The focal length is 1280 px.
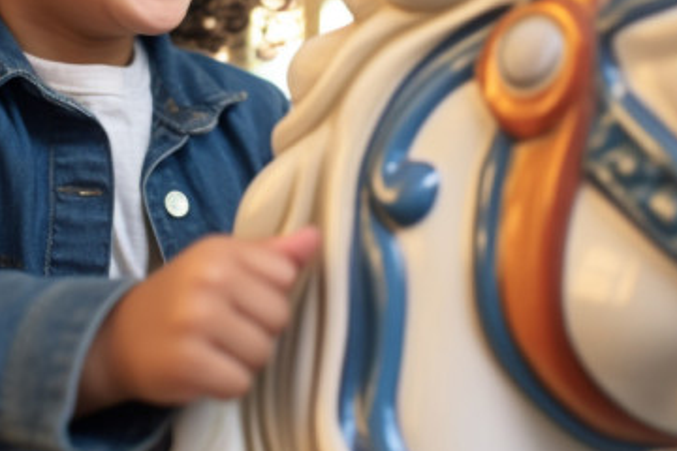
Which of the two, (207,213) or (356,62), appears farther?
(207,213)

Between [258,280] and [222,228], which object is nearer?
[258,280]

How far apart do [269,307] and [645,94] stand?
166 mm

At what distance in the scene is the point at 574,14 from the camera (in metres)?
0.49

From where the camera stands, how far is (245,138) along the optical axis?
2.94ft

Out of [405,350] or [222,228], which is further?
[222,228]

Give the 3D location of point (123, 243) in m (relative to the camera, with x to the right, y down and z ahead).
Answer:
(-0.14, 0.01, 0.81)

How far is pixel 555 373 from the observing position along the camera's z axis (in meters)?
0.50

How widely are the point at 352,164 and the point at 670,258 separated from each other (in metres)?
0.14

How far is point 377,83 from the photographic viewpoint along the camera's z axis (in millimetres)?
543

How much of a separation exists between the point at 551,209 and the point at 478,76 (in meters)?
0.07

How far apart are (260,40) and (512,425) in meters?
0.86

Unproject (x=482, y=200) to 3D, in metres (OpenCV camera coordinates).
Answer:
(0.06, -0.01, 0.51)

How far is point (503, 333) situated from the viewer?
51 centimetres

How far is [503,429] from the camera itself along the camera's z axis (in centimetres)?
52

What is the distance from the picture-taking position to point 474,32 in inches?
21.0

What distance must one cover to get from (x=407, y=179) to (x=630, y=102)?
0.31 ft

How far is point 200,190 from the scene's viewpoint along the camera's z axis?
83 centimetres

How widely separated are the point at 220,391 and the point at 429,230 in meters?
0.11

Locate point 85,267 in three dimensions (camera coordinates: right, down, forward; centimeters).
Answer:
(-15, 2, 76)

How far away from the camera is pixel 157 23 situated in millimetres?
809
